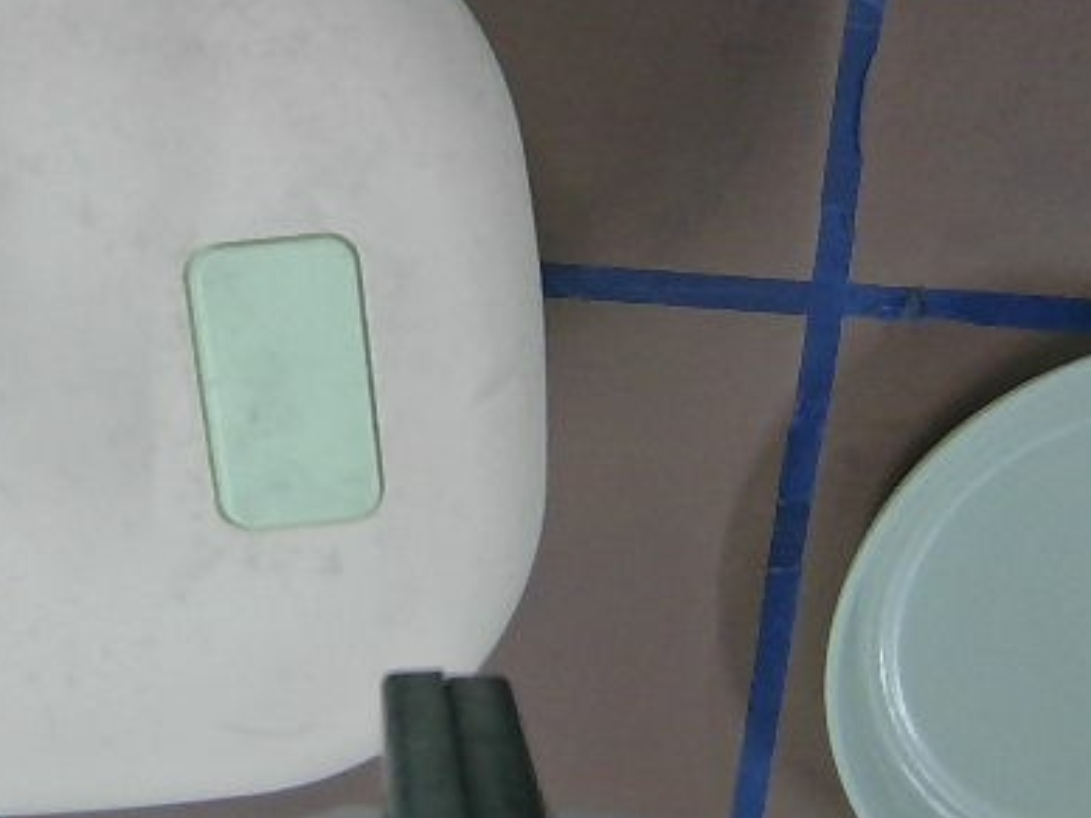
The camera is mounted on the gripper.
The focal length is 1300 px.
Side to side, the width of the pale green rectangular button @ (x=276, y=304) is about 2.5 cm.
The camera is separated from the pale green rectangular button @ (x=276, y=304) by 19.2 cm.
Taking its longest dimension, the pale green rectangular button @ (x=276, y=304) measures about 4.4 cm.
